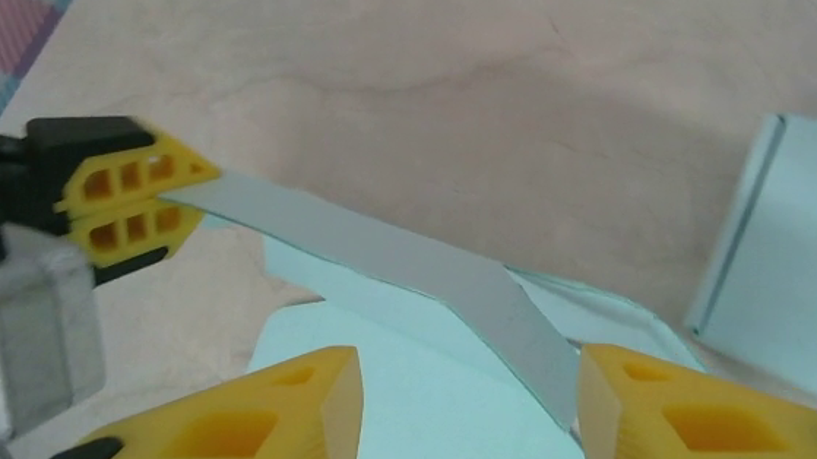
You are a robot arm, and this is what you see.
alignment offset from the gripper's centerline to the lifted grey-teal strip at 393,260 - 2.2 centimetres left, 3.9 centimetres down
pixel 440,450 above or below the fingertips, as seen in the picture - below
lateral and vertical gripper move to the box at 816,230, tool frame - 14.1 centimetres right, 5.3 centimetres down
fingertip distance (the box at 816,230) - 19.5 centimetres
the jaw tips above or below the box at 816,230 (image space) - below
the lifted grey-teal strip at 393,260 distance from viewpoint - 18.4 centimetres
